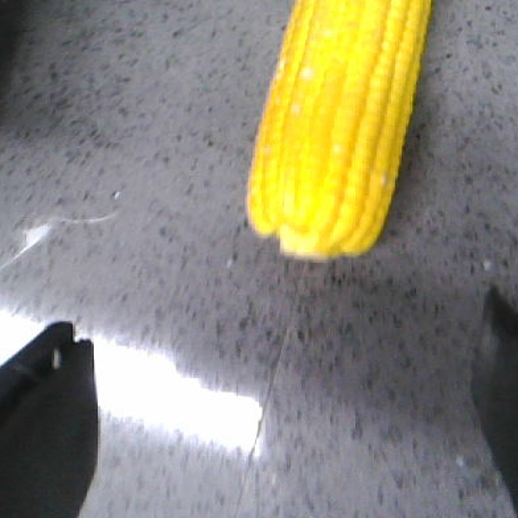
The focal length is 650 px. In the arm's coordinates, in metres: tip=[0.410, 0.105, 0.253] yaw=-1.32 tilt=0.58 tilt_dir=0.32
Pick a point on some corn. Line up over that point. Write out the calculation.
Corn: at (340, 105)
Spot straight below the gripper: (301, 346)
Error right in the image ≈ 0.017 m
Error up in the image ≈ 0.078 m
Image right, in the arm's axes = (cos(yaw), sin(yaw)) = (cos(-1.32), sin(-1.32)) = (0.248, -0.969)
Image up, in the arm's axes = (-sin(yaw), cos(yaw)) = (0.969, 0.248)
Move = error right · image right + error up · image up = 0.017 · (0.248, -0.969) + 0.078 · (0.969, 0.248) = (0.080, 0.003) m
Target = tip + move = (0.410, 0.105) + (0.080, 0.003) = (0.490, 0.108) m
Length of the move = √(0.080² + 0.003²) = 0.080 m
Lined up before moving (within 0.02 m)? 0.080 ≥ 0.02, so no
